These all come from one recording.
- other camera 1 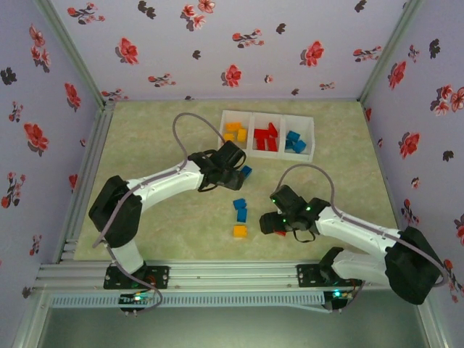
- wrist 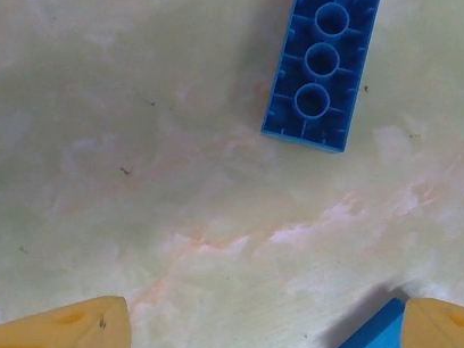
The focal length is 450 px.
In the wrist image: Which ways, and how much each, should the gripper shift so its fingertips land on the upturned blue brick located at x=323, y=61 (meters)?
0.021 m right, 0.018 m up and 0.100 m forward, gripper frame.
